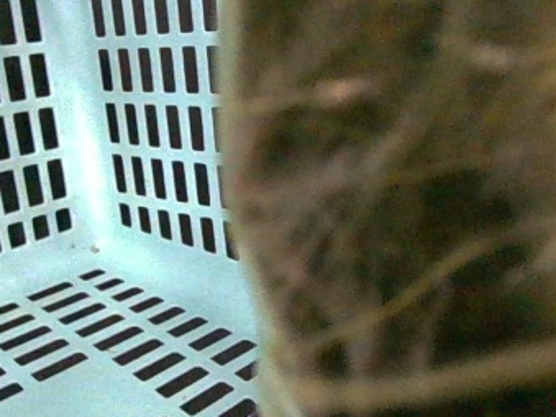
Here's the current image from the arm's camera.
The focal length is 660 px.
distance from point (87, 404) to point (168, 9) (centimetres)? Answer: around 17.4 centimetres
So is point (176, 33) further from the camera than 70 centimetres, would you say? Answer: no
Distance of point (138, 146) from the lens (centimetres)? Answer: around 32.9 centimetres
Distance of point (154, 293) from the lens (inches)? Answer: around 13.1 inches
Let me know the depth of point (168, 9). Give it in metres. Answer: around 0.296 metres
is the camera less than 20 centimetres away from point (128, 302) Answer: no
